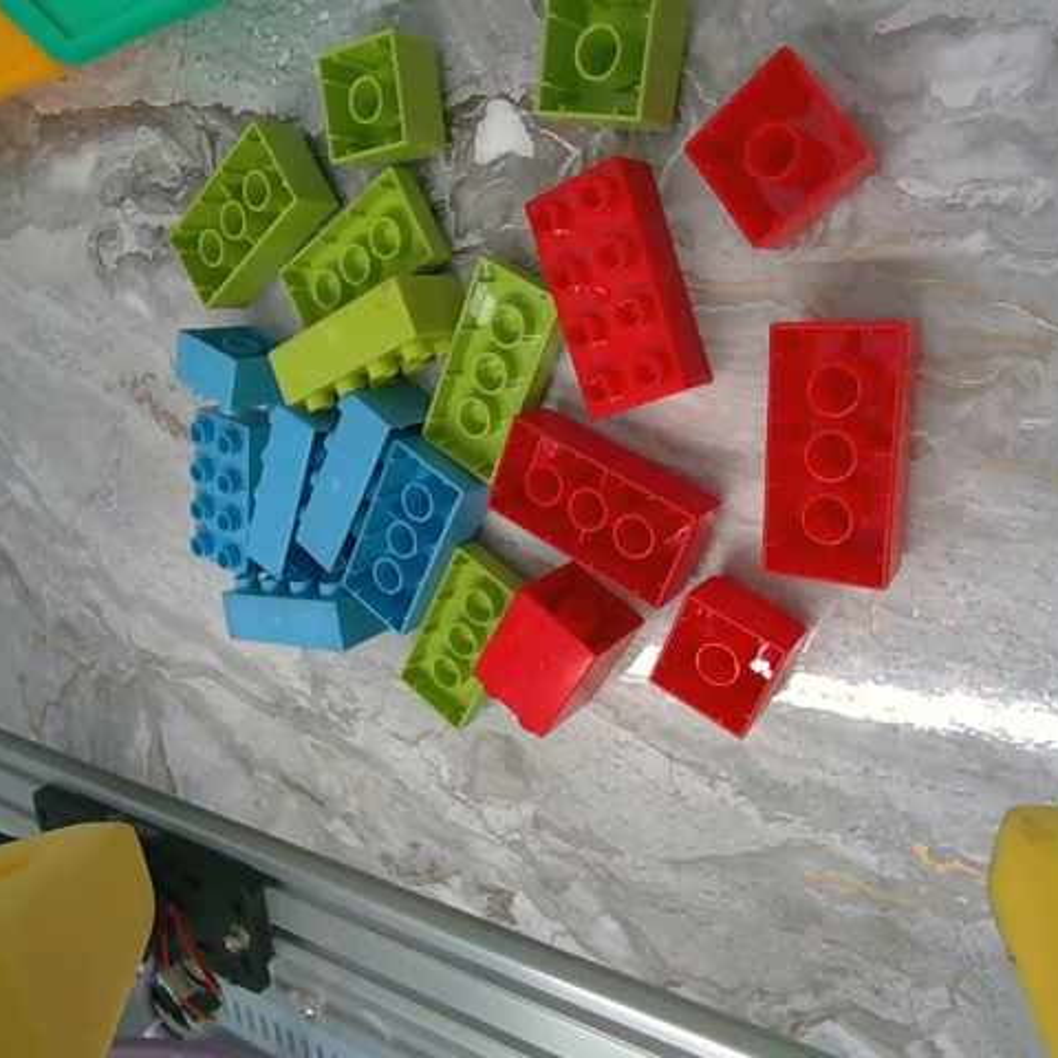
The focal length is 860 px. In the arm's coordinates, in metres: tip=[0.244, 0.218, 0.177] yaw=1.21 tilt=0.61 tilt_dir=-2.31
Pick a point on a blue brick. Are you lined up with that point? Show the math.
Blue brick: pixel (428, 505)
Where the gripper would land if lowered straight down: (882, 560)
Gap right in the image: about -0.149 m
Gap up in the image: about -0.002 m
Image right, in the arm's axes = (cos(yaw), sin(yaw)) = (cos(1.21), sin(1.21)) = (0.353, 0.936)
Image up, in the arm's axes = (-sin(yaw), cos(yaw)) = (-0.936, 0.353)
Move = gap right * image right + gap up * image up = -0.149 * (0.353, 0.936) + (-0.002) * (-0.936, 0.353) = (-0.051, -0.140) m
Target = tip + move = (0.244, 0.218) + (-0.051, -0.140) = (0.193, 0.078) m
Distance to move = sqrt((-0.051)^2 + (-0.140)^2) = 0.149 m
Lined up (within 0.02 m)? 0.149 >= 0.02, so no
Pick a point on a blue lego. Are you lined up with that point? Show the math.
Blue lego: pixel (221, 362)
Where the gripper would land if lowered straight down: (882, 560)
Gap right in the image: about -0.225 m
Gap up in the image: about 0.047 m
Image right, in the arm's axes = (cos(yaw), sin(yaw)) = (cos(1.21), sin(1.21)) = (0.353, 0.936)
Image up, in the arm's axes = (-sin(yaw), cos(yaw)) = (-0.936, 0.353)
Move = gap right * image right + gap up * image up = -0.225 * (0.353, 0.936) + 0.047 * (-0.936, 0.353) = (-0.123, -0.194) m
Target = tip + move = (0.244, 0.218) + (-0.123, -0.194) = (0.121, 0.024) m
Distance to move = sqrt((-0.123)^2 + (-0.194)^2) = 0.230 m
Lined up (within 0.02 m)? 0.230 >= 0.02, so no
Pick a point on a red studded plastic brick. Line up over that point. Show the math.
Red studded plastic brick: pixel (598, 225)
Where the gripper would land if lowered straight down: (882, 560)
Gap right in the image: about -0.078 m
Gap up in the image: about 0.083 m
Image right, in the arm's axes = (cos(yaw), sin(yaw)) = (cos(1.21), sin(1.21)) = (0.353, 0.936)
Image up, in the arm's axes = (-sin(yaw), cos(yaw)) = (-0.936, 0.353)
Move = gap right * image right + gap up * image up = -0.078 * (0.353, 0.936) + 0.083 * (-0.936, 0.353) = (-0.105, -0.044) m
Target = tip + move = (0.244, 0.218) + (-0.105, -0.044) = (0.139, 0.174) m
Distance to move = sqrt((-0.105)^2 + (-0.044)^2) = 0.114 m
Lined up before the move (within 0.02 m)? 0.114 >= 0.02, so no
